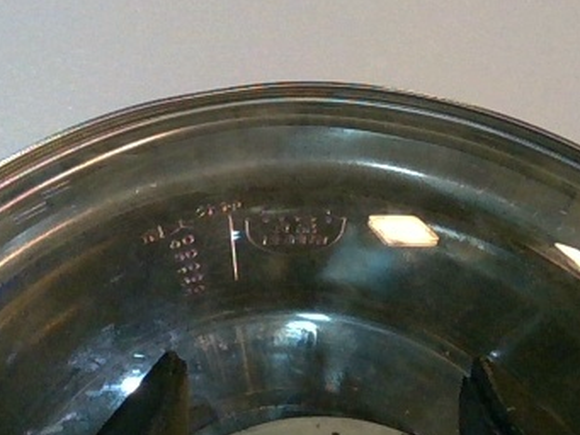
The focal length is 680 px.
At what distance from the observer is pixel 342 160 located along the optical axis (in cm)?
18.3

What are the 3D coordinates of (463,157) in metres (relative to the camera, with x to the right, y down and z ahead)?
(0.045, -0.016, 0.181)

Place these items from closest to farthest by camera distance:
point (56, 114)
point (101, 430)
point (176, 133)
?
point (101, 430)
point (176, 133)
point (56, 114)

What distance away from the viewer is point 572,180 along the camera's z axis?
0.177 metres

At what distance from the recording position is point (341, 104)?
185 millimetres

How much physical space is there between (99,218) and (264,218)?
0.043m

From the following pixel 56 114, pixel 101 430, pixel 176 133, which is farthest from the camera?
pixel 56 114

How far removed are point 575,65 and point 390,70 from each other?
105 mm

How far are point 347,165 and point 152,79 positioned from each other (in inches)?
8.30

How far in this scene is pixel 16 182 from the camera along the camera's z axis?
6.66 inches

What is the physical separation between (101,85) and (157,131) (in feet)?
0.648

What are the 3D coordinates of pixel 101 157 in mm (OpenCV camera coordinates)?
(-49, -16, 176)

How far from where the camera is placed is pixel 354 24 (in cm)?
39.2

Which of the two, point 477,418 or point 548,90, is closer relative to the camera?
point 477,418

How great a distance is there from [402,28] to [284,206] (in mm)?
242

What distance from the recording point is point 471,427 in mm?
91

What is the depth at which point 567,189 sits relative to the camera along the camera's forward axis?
0.176m

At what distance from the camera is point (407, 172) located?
7.15 inches

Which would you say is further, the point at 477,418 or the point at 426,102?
the point at 426,102

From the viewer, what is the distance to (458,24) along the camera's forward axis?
0.397 metres

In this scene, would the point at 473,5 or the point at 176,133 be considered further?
the point at 473,5

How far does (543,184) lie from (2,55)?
0.996 feet

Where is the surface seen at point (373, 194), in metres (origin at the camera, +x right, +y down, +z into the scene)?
(0.022, -0.006, 0.183)
